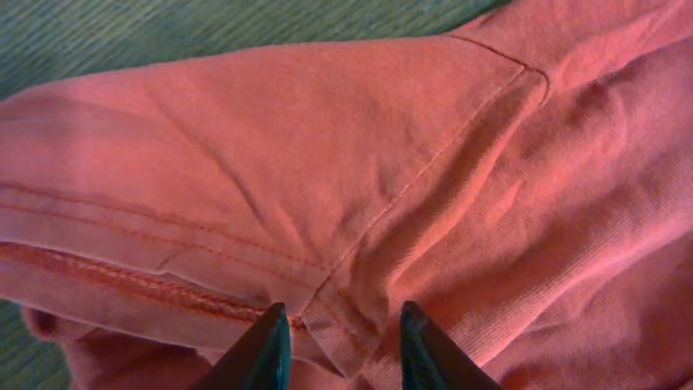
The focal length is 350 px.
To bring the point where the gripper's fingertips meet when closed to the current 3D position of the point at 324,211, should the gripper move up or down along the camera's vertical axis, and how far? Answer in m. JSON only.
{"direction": "up", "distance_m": 0.029}

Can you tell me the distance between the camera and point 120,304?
0.306 ft

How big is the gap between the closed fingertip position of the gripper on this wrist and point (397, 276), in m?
0.02

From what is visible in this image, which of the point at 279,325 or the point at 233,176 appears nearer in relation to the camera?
the point at 279,325

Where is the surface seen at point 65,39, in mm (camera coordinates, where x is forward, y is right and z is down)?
(115, -94, -52)

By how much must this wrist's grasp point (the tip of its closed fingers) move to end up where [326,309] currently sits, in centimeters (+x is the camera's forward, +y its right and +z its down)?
(0.9, -0.5, 0.0)

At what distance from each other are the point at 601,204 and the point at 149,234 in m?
0.14

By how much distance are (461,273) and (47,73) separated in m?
0.15

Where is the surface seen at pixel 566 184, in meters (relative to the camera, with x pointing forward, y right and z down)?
(0.110, 0.069, -0.003)

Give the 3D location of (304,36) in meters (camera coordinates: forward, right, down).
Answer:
(0.116, -0.014, -0.053)

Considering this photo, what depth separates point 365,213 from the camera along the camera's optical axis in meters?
0.10

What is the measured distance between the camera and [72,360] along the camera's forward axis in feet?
0.31

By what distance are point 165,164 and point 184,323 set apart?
0.05 metres

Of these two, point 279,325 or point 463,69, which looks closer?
point 279,325

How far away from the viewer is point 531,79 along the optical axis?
0.10 meters

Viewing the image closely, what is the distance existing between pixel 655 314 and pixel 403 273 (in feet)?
0.27

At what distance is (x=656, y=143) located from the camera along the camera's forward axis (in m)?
0.11

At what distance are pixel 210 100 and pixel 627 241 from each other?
0.13 m

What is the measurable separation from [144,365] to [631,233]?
15.0 centimetres

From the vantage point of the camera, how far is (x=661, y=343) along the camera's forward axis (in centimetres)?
10.9

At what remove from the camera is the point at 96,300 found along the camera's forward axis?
0.09 metres

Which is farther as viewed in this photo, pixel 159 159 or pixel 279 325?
pixel 159 159

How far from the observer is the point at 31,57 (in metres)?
0.12

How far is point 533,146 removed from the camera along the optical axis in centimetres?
11.1

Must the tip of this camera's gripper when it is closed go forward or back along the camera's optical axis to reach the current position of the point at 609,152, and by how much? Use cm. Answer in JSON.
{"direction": "forward", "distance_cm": 1.8}
